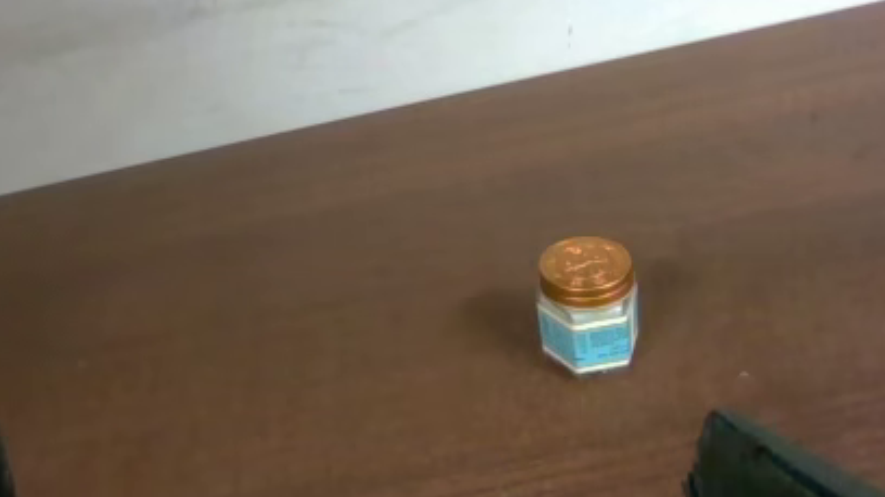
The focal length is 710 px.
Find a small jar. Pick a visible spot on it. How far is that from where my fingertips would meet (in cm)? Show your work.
Where the fingertips would meet: at (351, 453), depth ≈ 9.5 cm
Small jar: at (588, 330), depth ≈ 30.3 cm
Ahead = object depth - fingertip depth = 30.3 - 9.5 = 20.8 cm
Right of the fingertips ≈ 10.0 cm
Down from the fingertips ≈ 2.1 cm
Total distance = √(ahead² + right² + down²) = √(20.8² + 10.0² + 2.1²) = 23.2 cm
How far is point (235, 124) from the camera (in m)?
0.637
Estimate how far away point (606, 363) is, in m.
0.314
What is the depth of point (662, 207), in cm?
41.4
